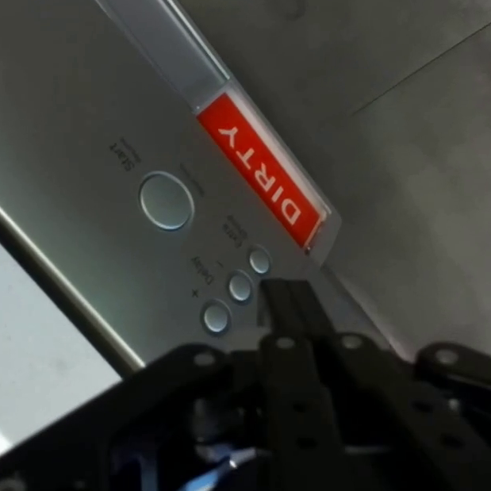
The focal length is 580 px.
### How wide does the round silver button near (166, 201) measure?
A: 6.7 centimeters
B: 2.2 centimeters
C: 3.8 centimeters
B

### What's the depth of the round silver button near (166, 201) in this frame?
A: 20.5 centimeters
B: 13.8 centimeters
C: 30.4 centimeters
A

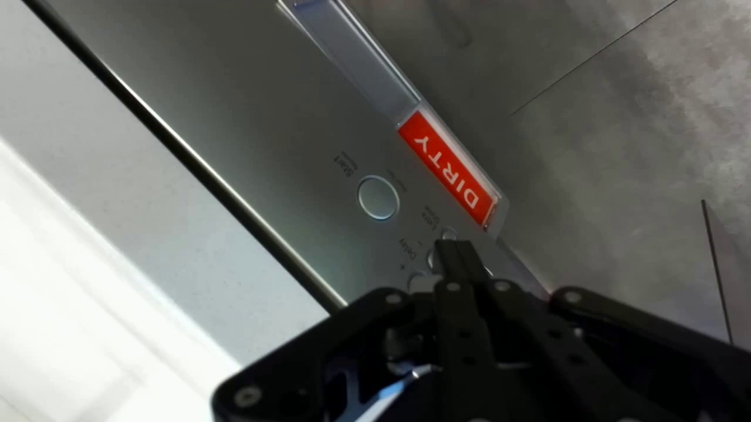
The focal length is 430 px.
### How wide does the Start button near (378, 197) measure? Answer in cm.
2.2 centimeters

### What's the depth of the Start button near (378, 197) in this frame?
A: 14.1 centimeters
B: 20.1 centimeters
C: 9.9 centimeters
B

